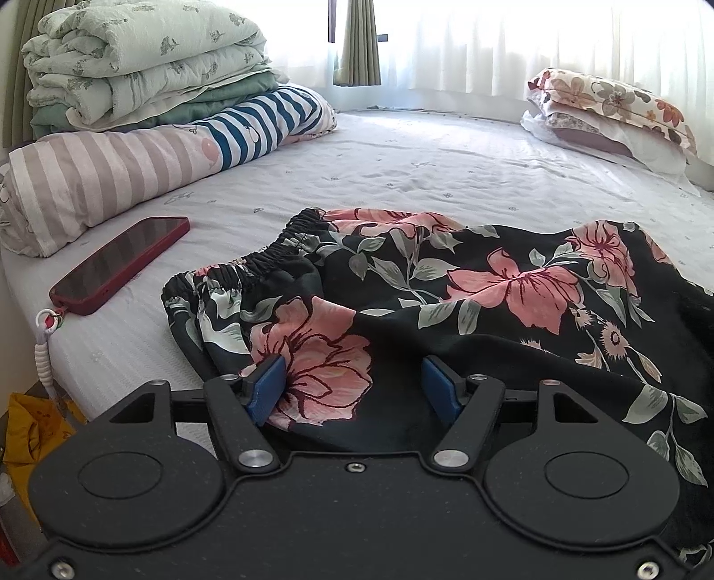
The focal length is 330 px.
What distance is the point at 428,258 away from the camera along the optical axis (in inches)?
9.61

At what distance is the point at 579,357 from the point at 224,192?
431 millimetres

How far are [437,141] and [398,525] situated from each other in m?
0.850

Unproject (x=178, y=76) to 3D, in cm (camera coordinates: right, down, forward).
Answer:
(-30.0, -34.3, 42.6)

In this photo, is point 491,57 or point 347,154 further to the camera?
point 491,57

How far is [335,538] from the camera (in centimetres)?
4.0

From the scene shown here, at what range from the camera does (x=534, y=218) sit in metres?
0.343

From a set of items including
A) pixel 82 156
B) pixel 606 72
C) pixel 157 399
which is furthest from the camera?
pixel 606 72

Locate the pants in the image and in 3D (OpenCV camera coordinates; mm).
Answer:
(446, 289), at (62, 6, 222)

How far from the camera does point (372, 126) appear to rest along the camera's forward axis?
100.5 cm

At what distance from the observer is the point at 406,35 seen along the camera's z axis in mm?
1355

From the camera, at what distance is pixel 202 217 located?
347mm

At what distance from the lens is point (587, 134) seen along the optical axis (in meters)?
0.904

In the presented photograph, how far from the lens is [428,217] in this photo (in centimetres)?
25.9

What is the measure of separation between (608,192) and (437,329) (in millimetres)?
573

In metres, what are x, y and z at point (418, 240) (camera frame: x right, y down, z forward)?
(0.046, -0.029, 0.240)

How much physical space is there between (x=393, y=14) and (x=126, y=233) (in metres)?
1.716

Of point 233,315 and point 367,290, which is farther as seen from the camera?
point 367,290

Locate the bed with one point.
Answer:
(401, 169)
